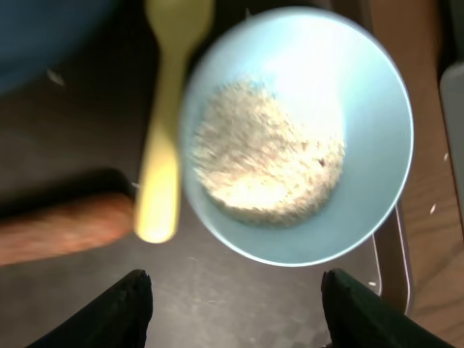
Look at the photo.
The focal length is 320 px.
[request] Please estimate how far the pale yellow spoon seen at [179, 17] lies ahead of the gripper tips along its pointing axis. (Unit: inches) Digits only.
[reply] 4.4
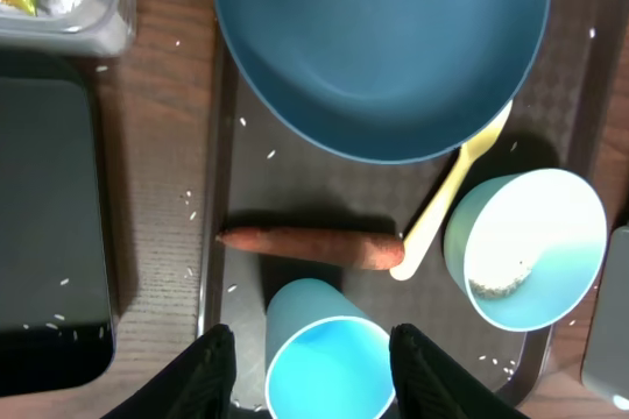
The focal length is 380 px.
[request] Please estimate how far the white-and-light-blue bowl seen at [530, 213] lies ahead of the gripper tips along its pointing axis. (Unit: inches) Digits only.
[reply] 7.9
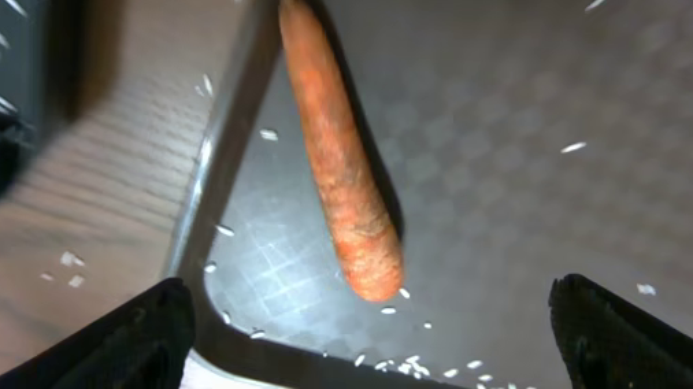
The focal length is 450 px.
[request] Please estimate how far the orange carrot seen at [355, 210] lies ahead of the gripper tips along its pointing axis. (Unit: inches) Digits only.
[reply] 2.9
